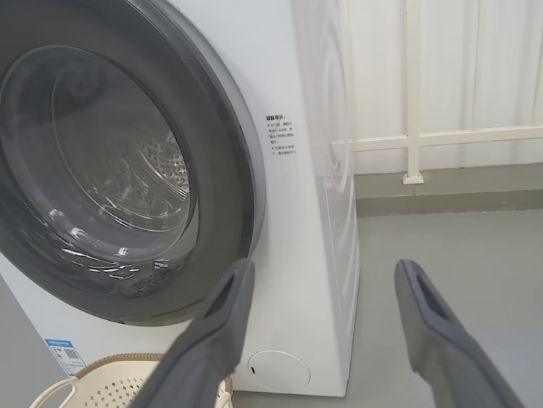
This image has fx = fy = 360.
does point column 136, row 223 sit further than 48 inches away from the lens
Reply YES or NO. NO
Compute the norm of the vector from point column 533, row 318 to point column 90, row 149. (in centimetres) Roughly 85.4 centimetres in a straight line.
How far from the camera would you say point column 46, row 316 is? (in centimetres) I'd say 67.3 centimetres.
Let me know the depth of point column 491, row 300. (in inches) About 28.6 inches.
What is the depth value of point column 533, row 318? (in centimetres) 65.4 centimetres or so.
